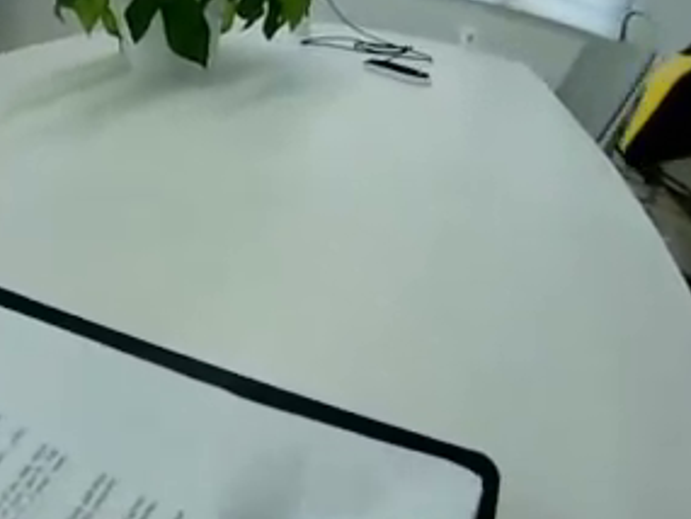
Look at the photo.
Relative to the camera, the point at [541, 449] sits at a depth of 17.5 cm.
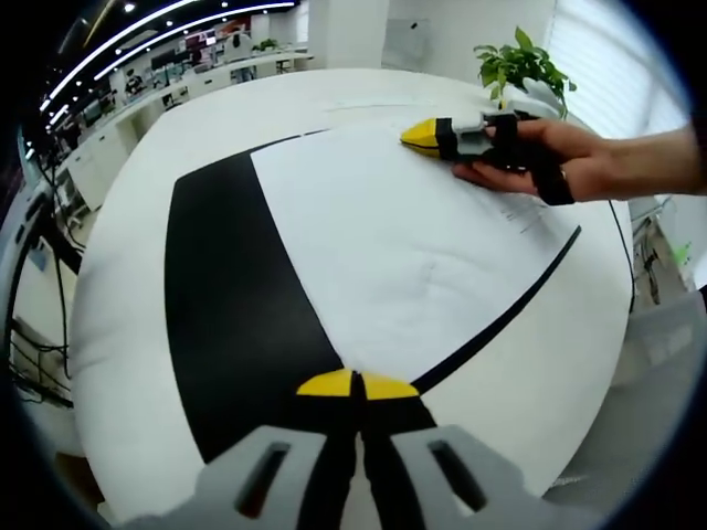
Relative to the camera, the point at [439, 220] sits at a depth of 19.0 cm.
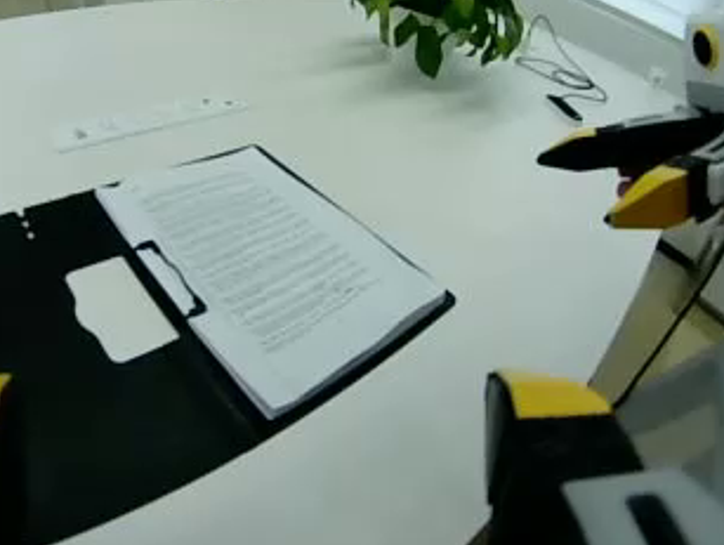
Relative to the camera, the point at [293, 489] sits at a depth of 31.2 cm.
